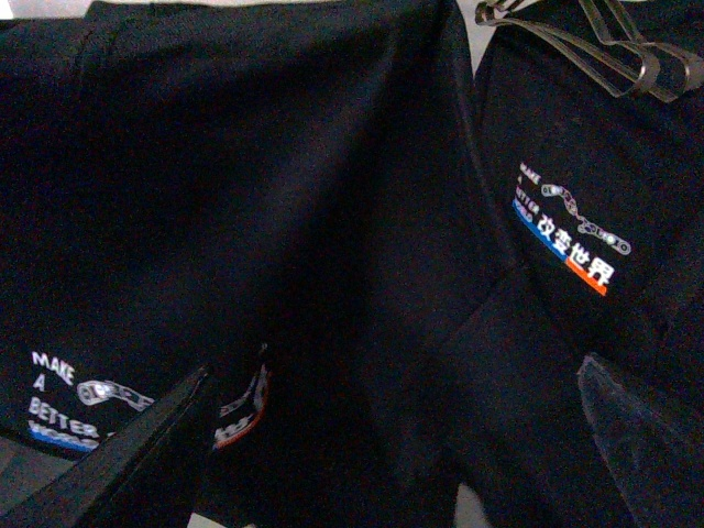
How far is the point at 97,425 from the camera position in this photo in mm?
267

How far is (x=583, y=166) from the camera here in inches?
19.80

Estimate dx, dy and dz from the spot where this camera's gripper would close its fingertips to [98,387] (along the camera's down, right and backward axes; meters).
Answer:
(0.046, -0.156, -0.152)

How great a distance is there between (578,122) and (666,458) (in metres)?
0.508

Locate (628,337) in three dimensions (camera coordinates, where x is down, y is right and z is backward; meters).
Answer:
(0.071, 0.290, -0.456)

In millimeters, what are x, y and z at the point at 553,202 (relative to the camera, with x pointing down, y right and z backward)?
(-86, 260, -563)

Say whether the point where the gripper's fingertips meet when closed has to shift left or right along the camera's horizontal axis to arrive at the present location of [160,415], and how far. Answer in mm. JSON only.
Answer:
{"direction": "left", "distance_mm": 43}

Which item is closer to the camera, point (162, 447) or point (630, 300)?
point (162, 447)

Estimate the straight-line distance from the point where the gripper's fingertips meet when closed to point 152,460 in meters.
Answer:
0.051

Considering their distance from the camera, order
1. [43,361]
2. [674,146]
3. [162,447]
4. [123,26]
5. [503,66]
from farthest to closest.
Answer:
[503,66]
[674,146]
[43,361]
[123,26]
[162,447]

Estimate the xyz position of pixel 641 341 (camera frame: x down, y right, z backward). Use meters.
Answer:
(0.072, 0.289, -0.433)

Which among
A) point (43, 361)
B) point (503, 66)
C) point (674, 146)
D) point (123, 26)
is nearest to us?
point (123, 26)

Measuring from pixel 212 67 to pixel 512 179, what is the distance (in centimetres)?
57.7

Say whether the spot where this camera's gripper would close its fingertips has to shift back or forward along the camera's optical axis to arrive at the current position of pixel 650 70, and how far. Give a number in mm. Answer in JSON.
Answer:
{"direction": "forward", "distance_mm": 221}

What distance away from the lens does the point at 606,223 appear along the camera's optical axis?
48.8cm

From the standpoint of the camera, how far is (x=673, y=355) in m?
0.396

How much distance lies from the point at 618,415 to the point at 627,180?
444 millimetres

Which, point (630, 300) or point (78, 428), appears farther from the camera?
point (630, 300)

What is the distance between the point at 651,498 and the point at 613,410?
0.62 inches

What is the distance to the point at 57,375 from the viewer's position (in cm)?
25.3

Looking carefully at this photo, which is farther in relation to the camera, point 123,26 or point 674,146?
point 674,146

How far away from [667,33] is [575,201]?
20.6 centimetres

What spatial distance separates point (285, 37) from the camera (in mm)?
131

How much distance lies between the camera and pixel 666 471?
0.075m

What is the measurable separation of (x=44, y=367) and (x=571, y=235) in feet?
1.801

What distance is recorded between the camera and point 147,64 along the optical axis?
12.6cm

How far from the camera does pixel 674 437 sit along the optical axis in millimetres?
73
